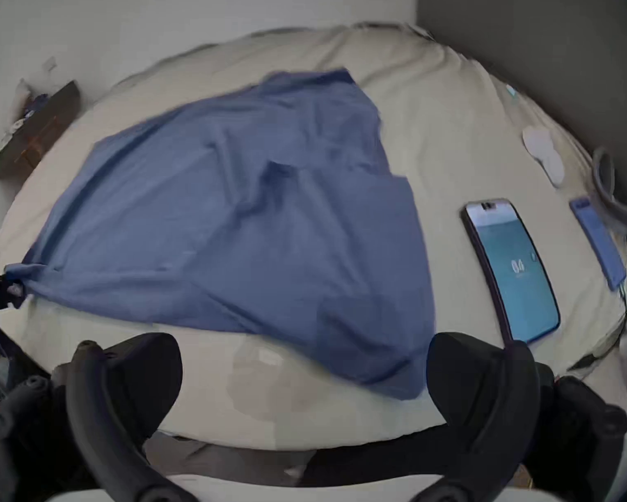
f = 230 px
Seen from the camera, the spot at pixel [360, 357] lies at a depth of 16.2 centimeters.
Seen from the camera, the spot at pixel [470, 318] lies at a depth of 17.0 centimeters.
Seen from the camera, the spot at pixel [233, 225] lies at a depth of 22.7 centimeters.
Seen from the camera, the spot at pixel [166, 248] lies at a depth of 21.9 centimeters.
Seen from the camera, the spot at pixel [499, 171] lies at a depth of 25.0 centimeters.
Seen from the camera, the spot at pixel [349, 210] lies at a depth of 22.3 centimeters.
